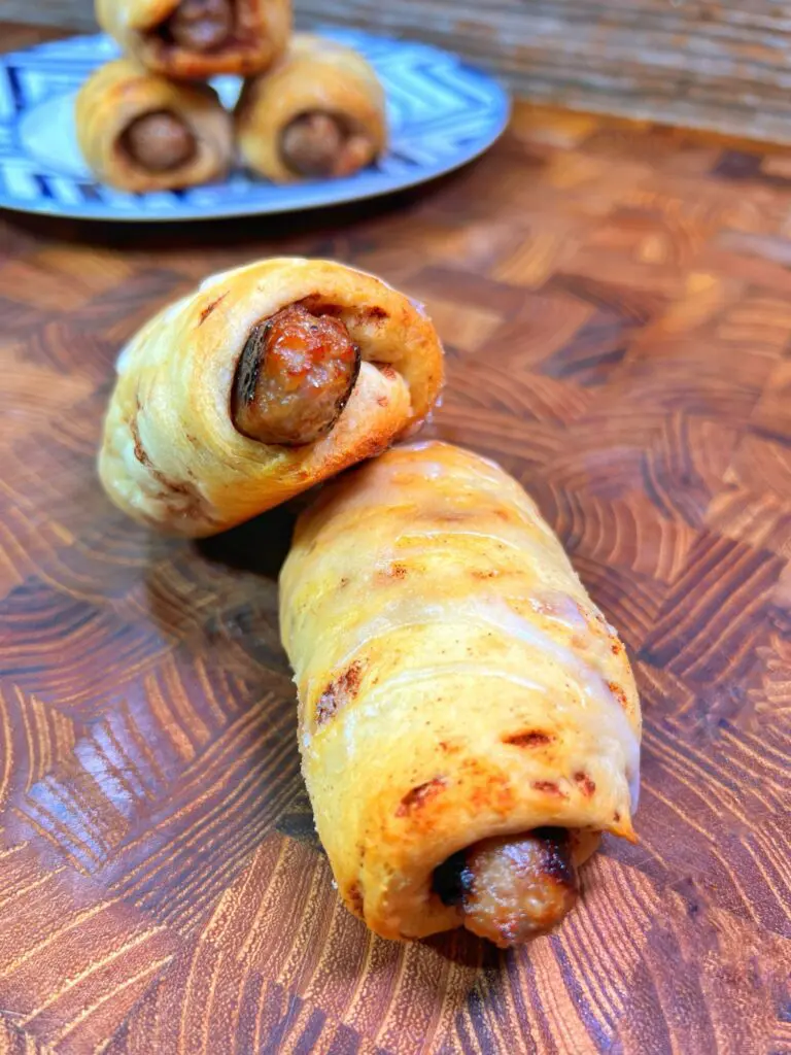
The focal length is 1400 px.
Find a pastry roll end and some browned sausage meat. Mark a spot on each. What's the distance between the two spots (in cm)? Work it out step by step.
Pastry roll end: at (264, 390), depth ≈ 21.0 cm
Browned sausage meat: at (294, 378), depth ≈ 20.7 cm
Difference across the image ≈ 0.5 cm
Depth difference = 21.0 - 20.7 = 0.3 cm
Straight-line distance = √(difference across the image² + depth difference²) = √(0.5² + 0.3²) = 0.6 cm
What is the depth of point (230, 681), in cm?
24.0
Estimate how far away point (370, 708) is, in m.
0.200
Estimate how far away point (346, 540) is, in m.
0.228
